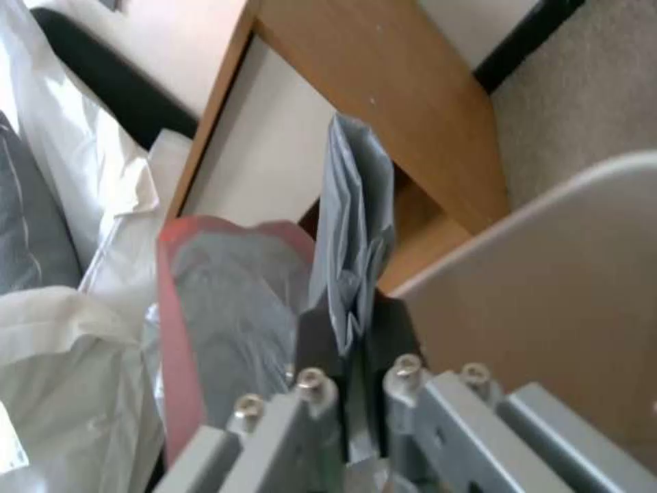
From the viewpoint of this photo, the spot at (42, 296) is 18 inches away.
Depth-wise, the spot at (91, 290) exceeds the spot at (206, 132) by 7 inches.
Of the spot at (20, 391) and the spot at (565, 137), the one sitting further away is the spot at (565, 137).
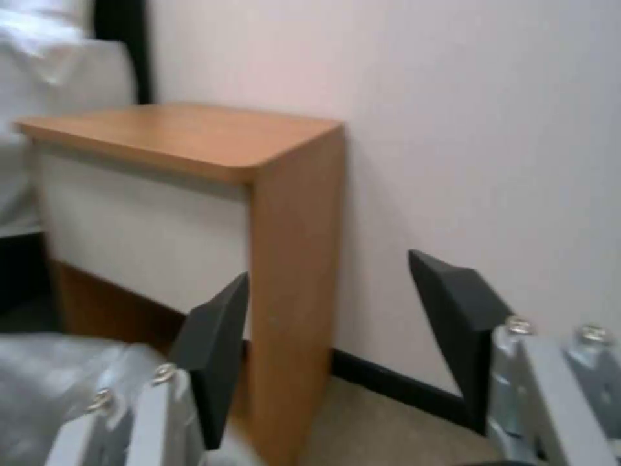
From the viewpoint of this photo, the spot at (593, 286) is 19 inches away.
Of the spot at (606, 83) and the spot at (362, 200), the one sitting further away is the spot at (362, 200).
